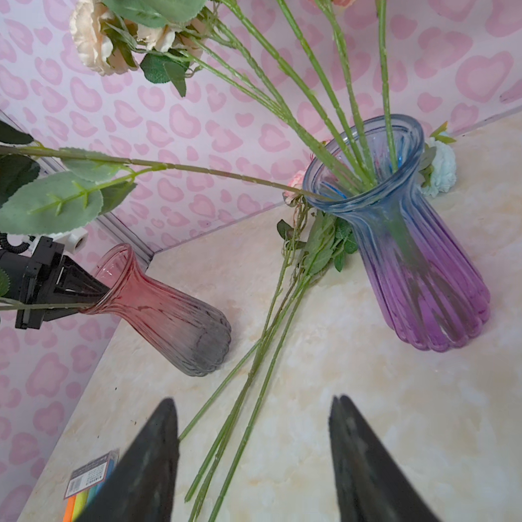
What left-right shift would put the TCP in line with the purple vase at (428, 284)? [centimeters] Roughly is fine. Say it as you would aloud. Sixteen centimetres right.
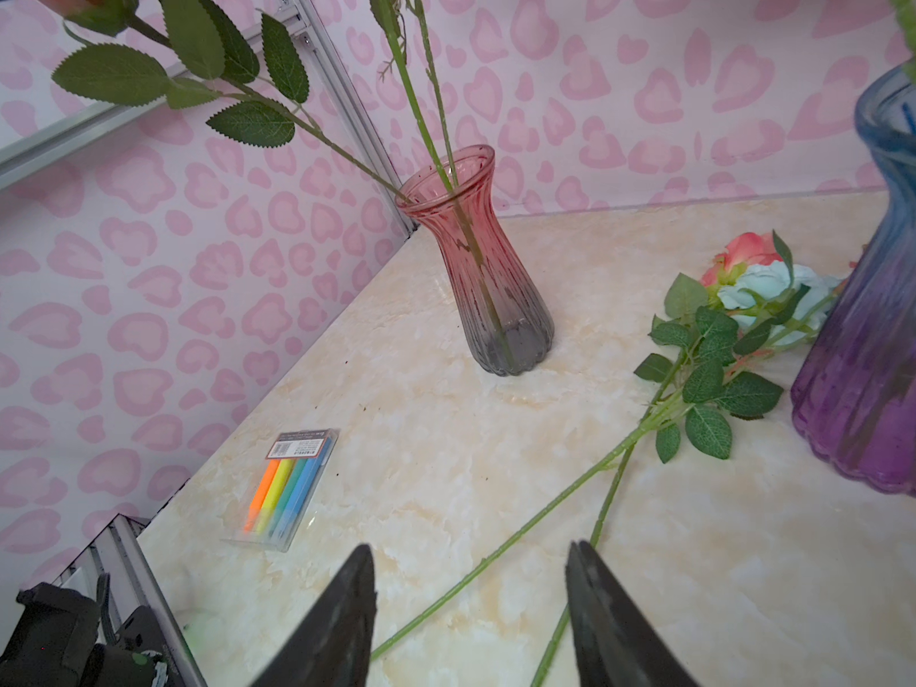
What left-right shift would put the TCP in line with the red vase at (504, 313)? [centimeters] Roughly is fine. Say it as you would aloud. Four centimetres right.
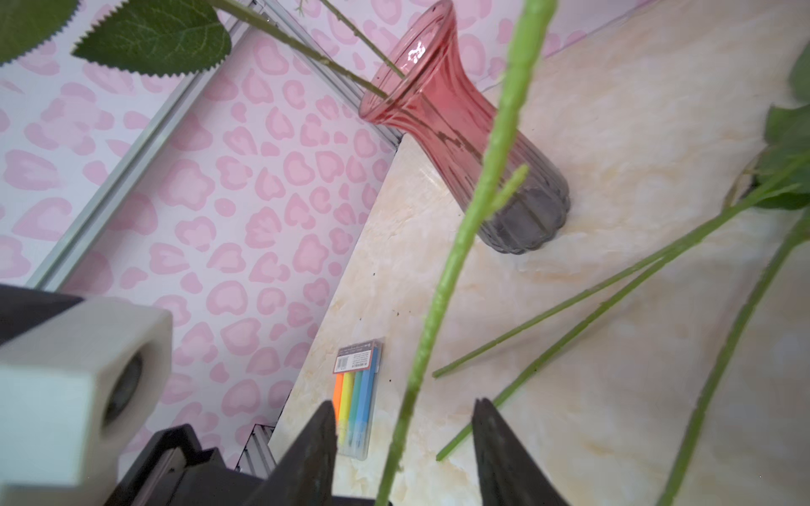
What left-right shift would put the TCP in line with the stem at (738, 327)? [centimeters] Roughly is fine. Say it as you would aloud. Twenty-one centimetres right.
